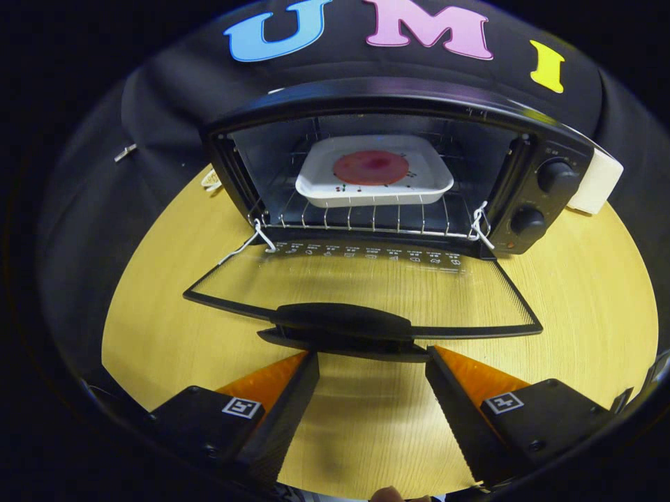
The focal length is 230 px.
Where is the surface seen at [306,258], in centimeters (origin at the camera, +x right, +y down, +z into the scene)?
(-3.4, 0.9, 26.4)

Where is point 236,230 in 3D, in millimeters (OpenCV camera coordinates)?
(-151, -36, 326)

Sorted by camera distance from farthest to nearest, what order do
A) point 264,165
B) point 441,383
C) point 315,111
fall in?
point 264,165, point 315,111, point 441,383

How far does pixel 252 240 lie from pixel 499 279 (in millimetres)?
286

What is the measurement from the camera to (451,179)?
19.1cm

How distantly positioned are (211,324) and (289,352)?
109 mm

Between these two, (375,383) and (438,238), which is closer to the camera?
(375,383)

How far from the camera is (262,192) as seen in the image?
0.248 meters

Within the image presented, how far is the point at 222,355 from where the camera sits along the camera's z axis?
0.204 metres

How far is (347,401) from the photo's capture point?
158mm

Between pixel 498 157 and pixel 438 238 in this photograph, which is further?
pixel 438 238

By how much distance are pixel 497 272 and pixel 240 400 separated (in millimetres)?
267

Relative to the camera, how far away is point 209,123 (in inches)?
5.76

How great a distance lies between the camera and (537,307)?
0.561 feet

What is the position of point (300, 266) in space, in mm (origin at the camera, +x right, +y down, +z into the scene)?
(-40, 20, 258)

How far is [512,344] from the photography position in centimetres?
15.6

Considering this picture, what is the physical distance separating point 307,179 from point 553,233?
360 millimetres

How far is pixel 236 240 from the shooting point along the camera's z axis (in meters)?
0.313

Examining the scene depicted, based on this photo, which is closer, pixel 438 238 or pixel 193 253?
pixel 438 238

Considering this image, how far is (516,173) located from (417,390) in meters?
0.231

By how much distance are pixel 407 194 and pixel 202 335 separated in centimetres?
28.7

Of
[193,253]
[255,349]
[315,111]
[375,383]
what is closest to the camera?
[315,111]

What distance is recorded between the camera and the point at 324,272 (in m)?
0.249
